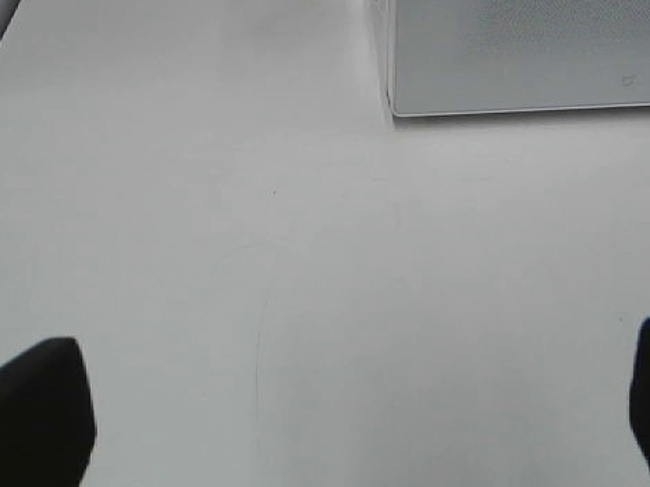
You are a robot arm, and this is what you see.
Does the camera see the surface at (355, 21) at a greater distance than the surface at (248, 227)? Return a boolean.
true
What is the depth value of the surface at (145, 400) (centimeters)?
40.3
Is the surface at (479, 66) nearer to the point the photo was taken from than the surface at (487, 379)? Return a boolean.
false
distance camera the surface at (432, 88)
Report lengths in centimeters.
50.9
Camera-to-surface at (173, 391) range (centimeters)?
40.5
